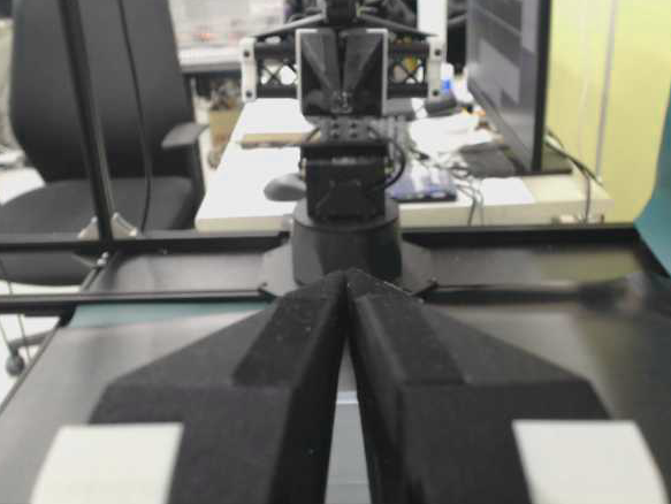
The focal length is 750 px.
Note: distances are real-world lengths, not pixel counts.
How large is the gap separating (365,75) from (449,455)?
0.47 meters

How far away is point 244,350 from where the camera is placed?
98 millimetres

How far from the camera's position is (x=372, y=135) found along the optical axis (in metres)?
0.65

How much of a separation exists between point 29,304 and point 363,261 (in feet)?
1.11

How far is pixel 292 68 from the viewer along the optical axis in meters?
0.56

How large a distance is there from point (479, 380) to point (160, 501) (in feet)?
0.13

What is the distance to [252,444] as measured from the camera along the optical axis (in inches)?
2.93

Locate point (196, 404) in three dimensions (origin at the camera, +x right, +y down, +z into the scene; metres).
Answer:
(-0.015, 0.017, 0.081)

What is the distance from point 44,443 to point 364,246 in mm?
311

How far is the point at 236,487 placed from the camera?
0.07 m

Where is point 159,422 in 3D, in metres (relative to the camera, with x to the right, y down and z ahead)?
(-0.019, 0.018, 0.079)

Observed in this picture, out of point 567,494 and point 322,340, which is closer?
point 567,494

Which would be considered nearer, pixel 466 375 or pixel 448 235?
pixel 466 375

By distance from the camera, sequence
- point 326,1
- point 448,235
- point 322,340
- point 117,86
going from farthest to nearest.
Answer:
point 117,86 → point 448,235 → point 326,1 → point 322,340

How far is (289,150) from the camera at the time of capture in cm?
136.3

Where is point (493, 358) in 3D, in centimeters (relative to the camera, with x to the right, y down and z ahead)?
(2.0, 1.4, 9.5)

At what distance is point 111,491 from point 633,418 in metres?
0.57

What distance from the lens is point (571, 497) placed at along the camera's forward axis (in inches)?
2.71

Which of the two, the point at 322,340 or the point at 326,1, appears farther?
the point at 326,1

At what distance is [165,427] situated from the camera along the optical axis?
7.9 cm

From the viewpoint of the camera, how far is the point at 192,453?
7.6 centimetres

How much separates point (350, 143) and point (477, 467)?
57.7 centimetres

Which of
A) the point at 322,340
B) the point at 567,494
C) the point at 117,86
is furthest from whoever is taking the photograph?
the point at 117,86
